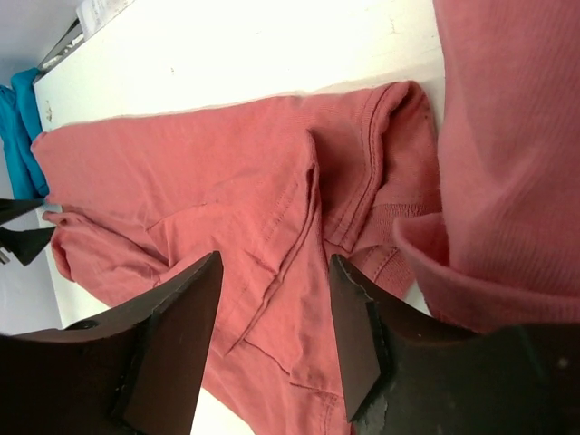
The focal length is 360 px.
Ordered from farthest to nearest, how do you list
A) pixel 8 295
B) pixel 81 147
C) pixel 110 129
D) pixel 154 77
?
pixel 8 295, pixel 81 147, pixel 110 129, pixel 154 77

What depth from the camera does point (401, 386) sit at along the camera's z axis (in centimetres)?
6.1

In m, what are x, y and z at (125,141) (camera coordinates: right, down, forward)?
(-0.161, -0.079, 0.344)

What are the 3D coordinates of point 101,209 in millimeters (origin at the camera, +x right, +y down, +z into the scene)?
(-228, -16, 428)

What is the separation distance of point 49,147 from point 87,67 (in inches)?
7.09

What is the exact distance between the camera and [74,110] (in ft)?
1.478

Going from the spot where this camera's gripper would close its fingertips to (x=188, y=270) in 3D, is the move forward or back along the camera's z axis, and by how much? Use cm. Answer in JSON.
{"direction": "back", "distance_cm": 2.7}

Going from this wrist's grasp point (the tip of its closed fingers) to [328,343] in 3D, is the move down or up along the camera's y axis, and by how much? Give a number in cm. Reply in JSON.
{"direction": "down", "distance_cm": 5.4}

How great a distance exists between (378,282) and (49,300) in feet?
2.940

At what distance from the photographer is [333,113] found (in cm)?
16.3

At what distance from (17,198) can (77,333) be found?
730mm

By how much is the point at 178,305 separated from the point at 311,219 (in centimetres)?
10.2

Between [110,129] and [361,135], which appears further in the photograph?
[110,129]

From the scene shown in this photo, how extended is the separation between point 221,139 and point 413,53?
0.444 feet

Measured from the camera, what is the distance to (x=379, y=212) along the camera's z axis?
0.160 m

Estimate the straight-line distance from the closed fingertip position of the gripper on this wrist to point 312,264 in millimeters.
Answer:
51

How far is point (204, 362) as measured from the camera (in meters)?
0.123

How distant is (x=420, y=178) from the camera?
0.142m

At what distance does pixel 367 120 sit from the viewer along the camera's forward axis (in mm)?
145

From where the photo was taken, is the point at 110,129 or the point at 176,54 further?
the point at 110,129

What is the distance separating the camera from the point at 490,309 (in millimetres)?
65

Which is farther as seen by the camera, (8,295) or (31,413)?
(8,295)

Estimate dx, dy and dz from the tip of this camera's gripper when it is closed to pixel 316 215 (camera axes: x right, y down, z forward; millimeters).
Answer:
(20, -20, 29)

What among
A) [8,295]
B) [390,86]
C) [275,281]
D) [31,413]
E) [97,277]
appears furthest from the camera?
[8,295]

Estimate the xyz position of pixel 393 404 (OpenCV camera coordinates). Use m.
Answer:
(0.020, 0.034, 0.067)

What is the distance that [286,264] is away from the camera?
0.704ft

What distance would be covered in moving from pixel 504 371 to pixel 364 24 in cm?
16.1
